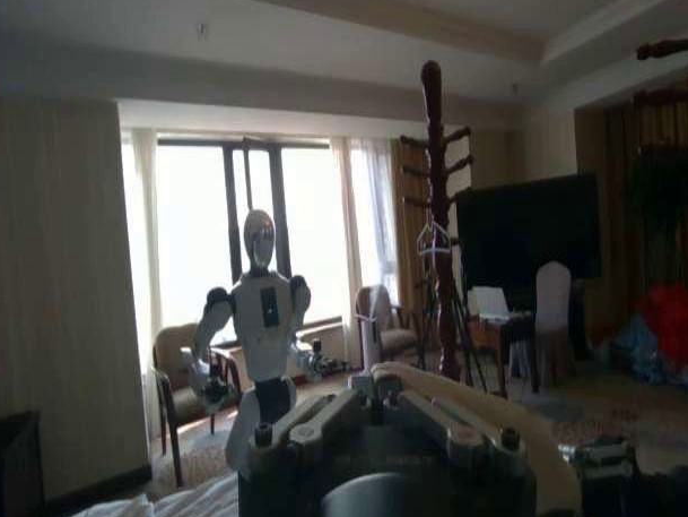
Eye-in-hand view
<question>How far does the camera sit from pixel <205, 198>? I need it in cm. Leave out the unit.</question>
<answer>434.8</answer>
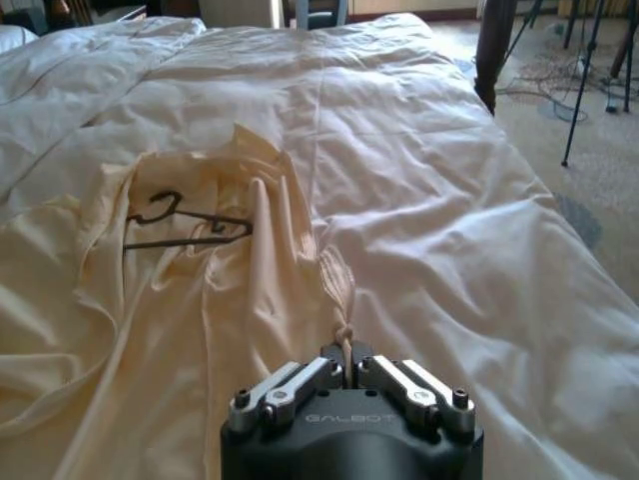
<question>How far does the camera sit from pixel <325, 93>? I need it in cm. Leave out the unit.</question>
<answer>86.1</answer>
